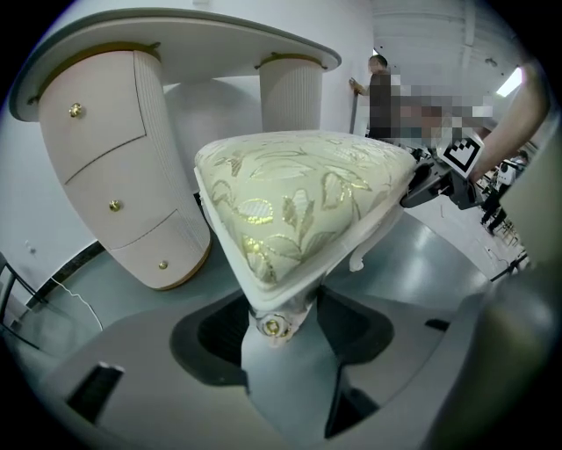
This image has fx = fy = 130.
Question: What depth does the camera see point 205,138 at (cm)? A rough figure will do.
Answer: roughly 81cm

